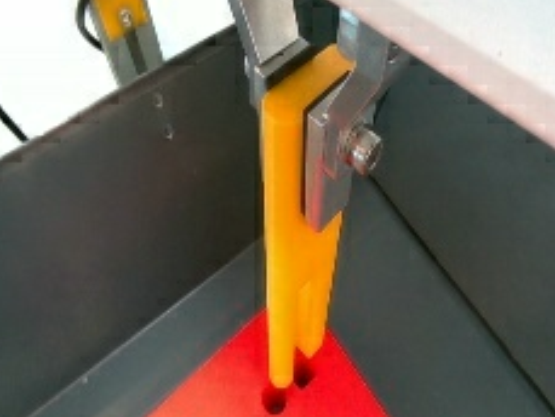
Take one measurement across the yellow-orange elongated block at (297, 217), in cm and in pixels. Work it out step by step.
Real span ≈ 14.9 cm
Edges: (288, 384), (307, 63)
Span in pixels = sqrt((307 - 288)^2 + (384 - 63)^2) = 322 px
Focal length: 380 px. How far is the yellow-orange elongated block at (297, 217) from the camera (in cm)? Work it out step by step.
Depth = focal length * real span / span in pixels = 380 * 14.9 / 322 = 17.6 cm
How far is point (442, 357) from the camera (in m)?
0.326
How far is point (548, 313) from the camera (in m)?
0.301
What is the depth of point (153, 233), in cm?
31.1
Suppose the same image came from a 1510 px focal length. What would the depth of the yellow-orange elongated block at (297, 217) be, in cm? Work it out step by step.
Depth = focal length * real span / span in pixels = 1510 * 14.9 / 322 = 69.9 cm
